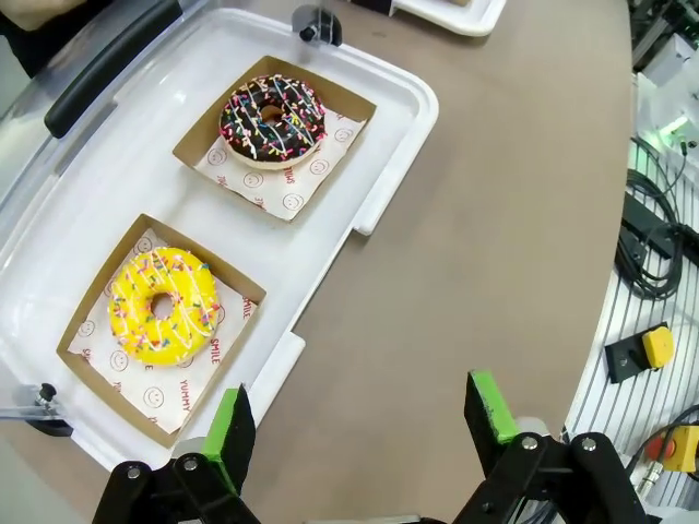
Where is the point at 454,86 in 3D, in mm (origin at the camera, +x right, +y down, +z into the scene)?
(120, -205, 406)

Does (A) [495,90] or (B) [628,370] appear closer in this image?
(A) [495,90]

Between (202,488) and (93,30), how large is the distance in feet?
0.84

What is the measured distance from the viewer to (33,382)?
0.25 meters

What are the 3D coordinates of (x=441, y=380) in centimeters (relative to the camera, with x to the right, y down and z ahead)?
(7.8, 9.5, 31.7)

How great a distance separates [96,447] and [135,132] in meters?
0.30

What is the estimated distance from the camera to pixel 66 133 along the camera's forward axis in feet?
0.47

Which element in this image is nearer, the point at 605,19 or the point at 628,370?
the point at 628,370

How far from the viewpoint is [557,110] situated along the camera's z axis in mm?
417

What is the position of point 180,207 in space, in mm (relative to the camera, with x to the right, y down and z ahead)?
(-151, -54, 332)

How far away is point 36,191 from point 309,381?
33.8 cm

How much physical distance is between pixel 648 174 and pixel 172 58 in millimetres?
812

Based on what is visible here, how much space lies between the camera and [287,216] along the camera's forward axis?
13.10 inches

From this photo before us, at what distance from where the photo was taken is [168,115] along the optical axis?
36.1 centimetres

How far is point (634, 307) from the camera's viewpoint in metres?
0.52

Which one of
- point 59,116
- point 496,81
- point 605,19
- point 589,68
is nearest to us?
point 59,116

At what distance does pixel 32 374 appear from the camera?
262 mm

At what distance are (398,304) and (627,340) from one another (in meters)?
0.41

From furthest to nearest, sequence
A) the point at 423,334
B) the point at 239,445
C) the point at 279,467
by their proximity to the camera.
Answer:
1. the point at 423,334
2. the point at 279,467
3. the point at 239,445

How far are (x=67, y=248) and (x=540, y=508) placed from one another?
60.3cm

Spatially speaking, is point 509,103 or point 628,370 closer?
point 509,103

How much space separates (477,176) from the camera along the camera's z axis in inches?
14.77

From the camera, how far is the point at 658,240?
53.7 cm
